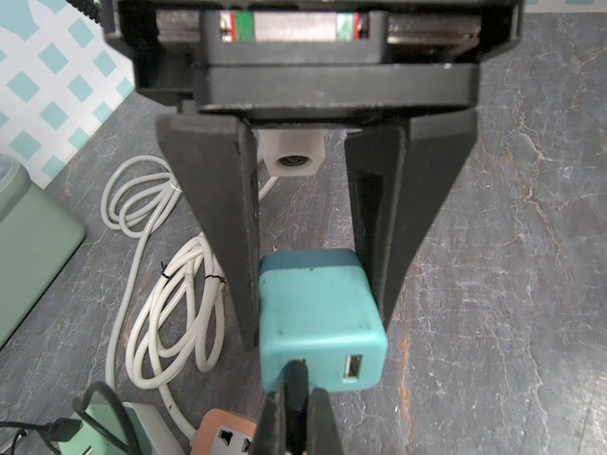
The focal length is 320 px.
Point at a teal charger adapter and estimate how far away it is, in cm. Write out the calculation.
Location: (322, 327)
Opposite edges: (259, 323), (380, 318)
Span in the image = sqrt((380 - 259)^2 + (323 - 318)^2) = 121 px
True span: about 3.9 cm
Depth = focal length * true span / span in the image = 320 * 3.9 / 121 = 10.3 cm
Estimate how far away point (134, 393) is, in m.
0.286
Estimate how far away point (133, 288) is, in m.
0.344
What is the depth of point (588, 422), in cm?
19.5
